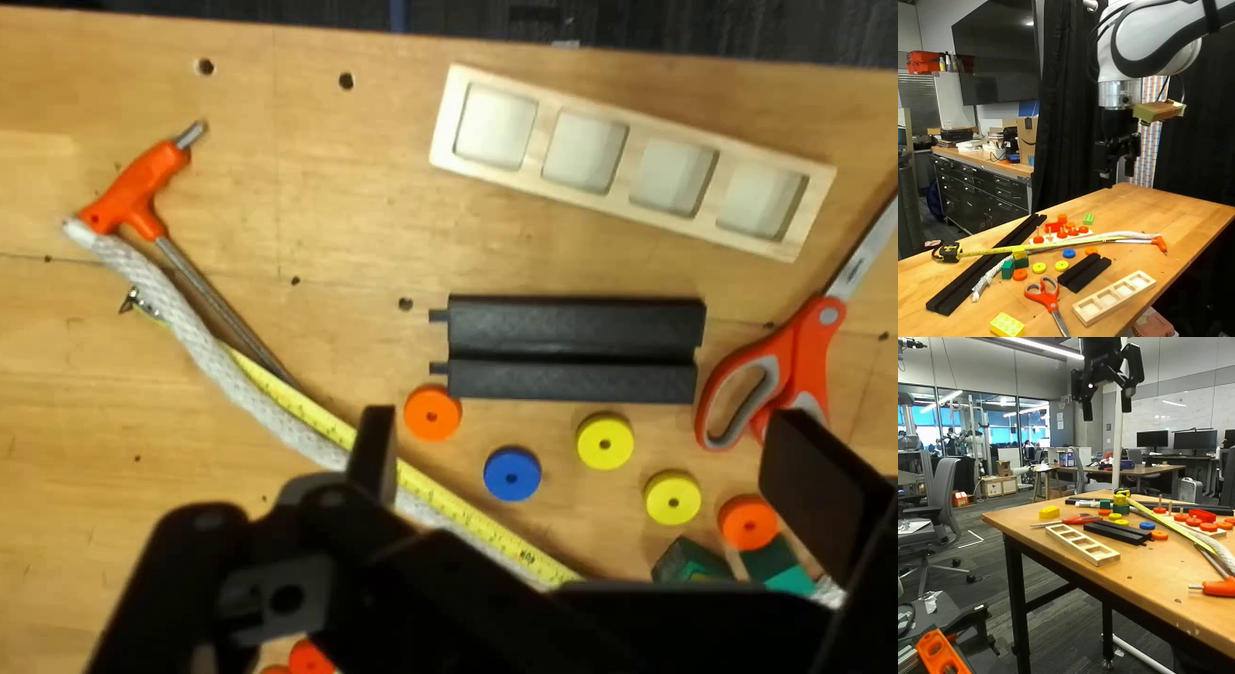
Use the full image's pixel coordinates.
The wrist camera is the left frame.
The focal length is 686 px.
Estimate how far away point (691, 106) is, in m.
0.379
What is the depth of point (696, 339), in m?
0.416
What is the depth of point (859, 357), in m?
0.421
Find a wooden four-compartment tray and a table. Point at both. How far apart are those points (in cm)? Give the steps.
Wooden four-compartment tray: at (628, 157), depth: about 38.5 cm
Table: at (551, 531), depth: about 48.4 cm
Difference in the image plane: about 23.9 cm
Depth difference = 48.4 - 38.5 = 9.9 cm
Straight-line distance = sqrt(difference in the image plane^2 + depth difference^2) = sqrt(23.9^2 + 9.9^2) = 25.9 cm
